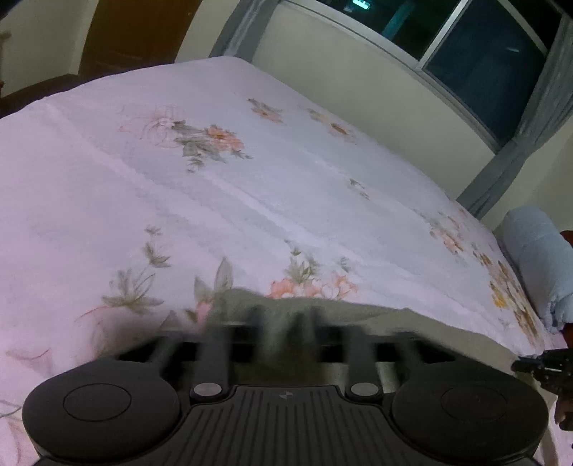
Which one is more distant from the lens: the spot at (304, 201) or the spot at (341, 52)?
the spot at (341, 52)

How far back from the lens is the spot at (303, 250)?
24.7 centimeters

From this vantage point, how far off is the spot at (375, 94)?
116.3 centimeters

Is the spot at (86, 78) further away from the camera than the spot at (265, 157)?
yes

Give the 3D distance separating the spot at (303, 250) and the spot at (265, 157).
16.0 centimeters

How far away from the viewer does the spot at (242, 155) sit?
31.7 centimeters

